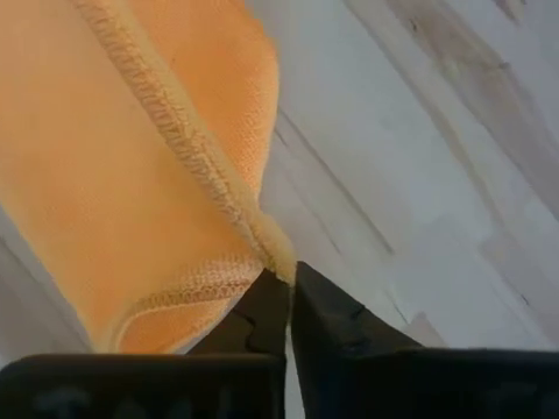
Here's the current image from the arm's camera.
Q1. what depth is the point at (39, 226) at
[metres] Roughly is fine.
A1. 0.17 m

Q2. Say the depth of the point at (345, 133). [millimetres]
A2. 198 mm

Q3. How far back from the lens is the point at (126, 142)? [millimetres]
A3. 175 mm

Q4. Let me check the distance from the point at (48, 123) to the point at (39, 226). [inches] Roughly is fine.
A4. 2 in

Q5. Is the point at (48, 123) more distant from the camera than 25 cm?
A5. no

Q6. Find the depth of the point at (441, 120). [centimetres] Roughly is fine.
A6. 20 cm

